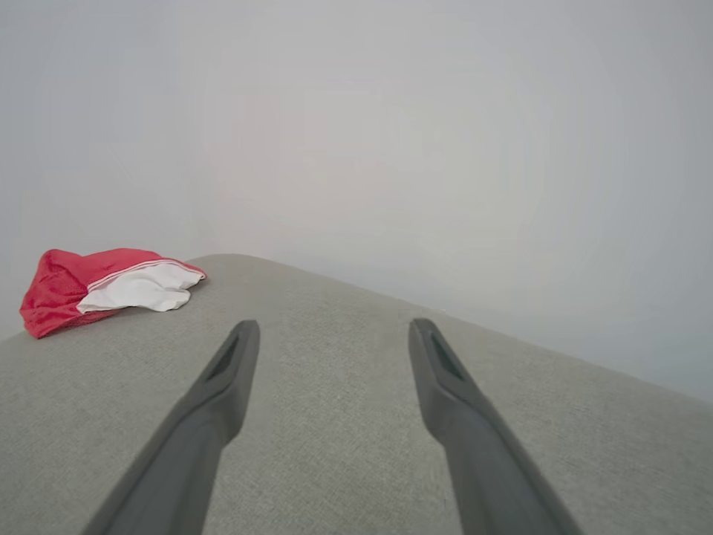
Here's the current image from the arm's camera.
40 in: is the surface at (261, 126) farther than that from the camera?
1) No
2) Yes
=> 1
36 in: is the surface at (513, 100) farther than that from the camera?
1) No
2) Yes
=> 1
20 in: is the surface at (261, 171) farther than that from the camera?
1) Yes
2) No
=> 1
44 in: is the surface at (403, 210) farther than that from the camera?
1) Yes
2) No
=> 2
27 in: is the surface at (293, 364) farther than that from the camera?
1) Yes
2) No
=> 2
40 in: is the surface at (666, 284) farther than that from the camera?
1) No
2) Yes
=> 1
